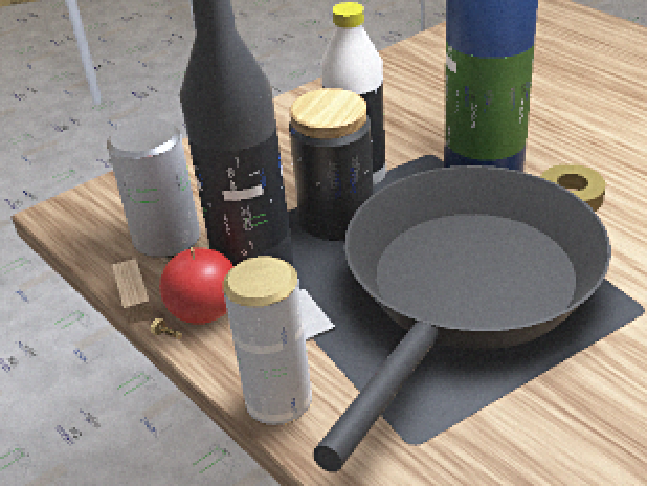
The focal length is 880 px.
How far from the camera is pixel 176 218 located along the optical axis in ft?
2.774

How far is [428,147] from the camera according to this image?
3.266 ft

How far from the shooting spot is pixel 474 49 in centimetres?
82.3

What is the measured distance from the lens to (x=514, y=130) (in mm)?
879

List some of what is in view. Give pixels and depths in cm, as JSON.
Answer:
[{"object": "block", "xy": [132, 292], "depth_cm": 80.2}, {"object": "can", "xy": [153, 187], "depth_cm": 81.6}, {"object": "bottle", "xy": [231, 124], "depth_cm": 71.7}, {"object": "pan", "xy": [465, 271], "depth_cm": 81.4}]

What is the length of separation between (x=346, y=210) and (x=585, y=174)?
26.0 cm

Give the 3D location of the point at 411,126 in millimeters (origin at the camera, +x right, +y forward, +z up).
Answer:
(104, 1034, 138)

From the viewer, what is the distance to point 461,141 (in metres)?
0.894

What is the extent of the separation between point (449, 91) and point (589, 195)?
17.8cm

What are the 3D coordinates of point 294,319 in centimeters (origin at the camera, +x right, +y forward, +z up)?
(-2.1, 63.4, -5.5)

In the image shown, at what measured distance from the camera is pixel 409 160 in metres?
0.978

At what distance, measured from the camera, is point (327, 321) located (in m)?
0.775

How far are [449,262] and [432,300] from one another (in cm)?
5.6

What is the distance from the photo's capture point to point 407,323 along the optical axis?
2.417 ft
